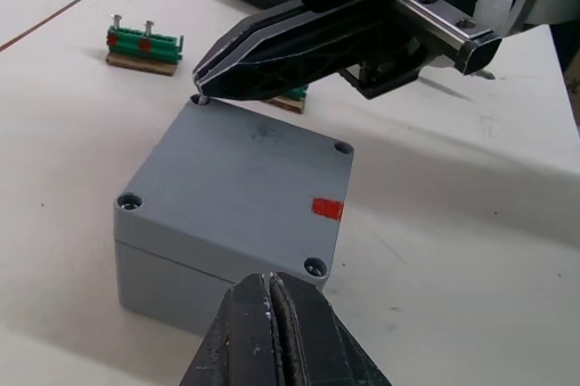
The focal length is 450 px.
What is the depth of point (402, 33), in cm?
17.8
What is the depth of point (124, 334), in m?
0.17
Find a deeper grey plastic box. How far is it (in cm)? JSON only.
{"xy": [215, 212], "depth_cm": 14.5}
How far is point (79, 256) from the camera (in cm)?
18.8
